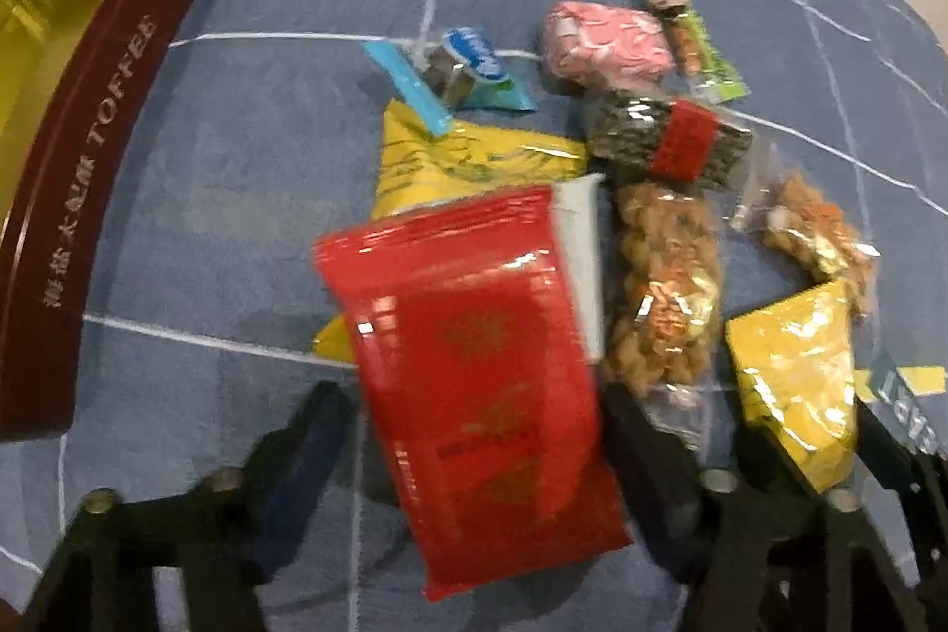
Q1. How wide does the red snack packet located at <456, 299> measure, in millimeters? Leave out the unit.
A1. 50

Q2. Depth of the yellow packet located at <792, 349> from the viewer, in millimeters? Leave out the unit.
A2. 146

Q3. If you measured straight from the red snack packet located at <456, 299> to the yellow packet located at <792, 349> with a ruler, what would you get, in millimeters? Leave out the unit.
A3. 140

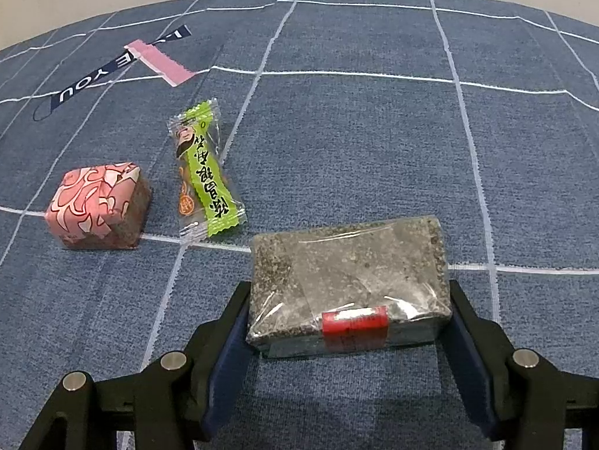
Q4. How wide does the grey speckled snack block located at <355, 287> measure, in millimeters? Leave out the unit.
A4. 39

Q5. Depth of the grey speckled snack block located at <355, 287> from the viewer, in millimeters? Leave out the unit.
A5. 100

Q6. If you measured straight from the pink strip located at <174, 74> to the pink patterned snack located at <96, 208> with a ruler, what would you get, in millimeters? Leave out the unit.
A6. 138

